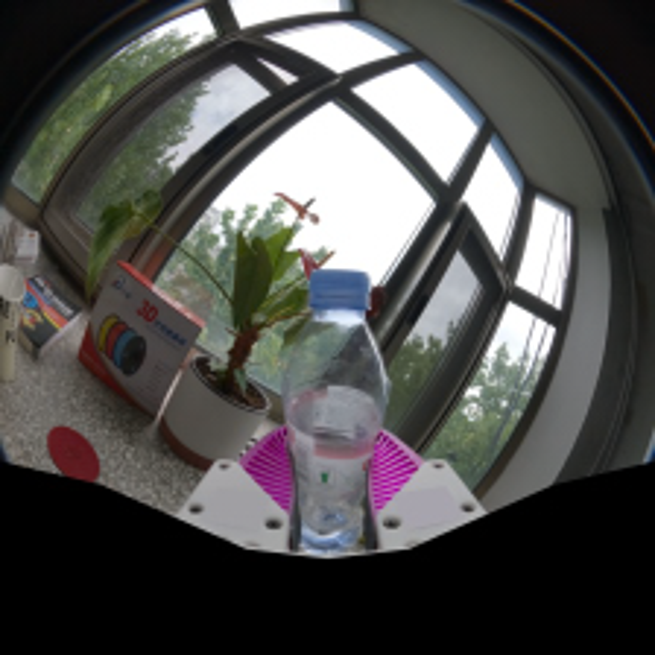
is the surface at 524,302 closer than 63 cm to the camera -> No
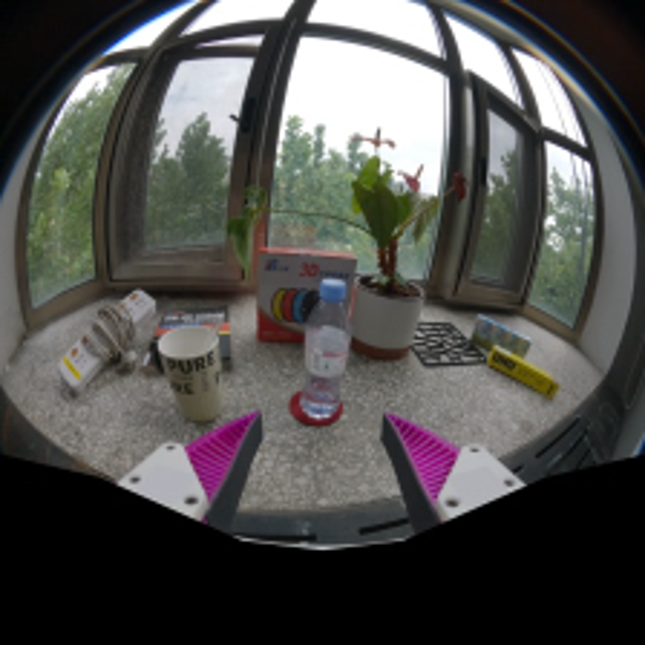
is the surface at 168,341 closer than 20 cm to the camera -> No
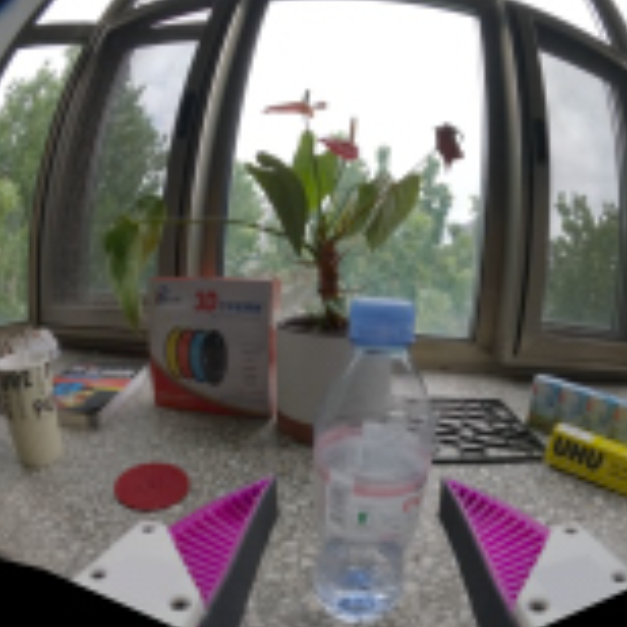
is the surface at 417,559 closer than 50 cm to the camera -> Yes
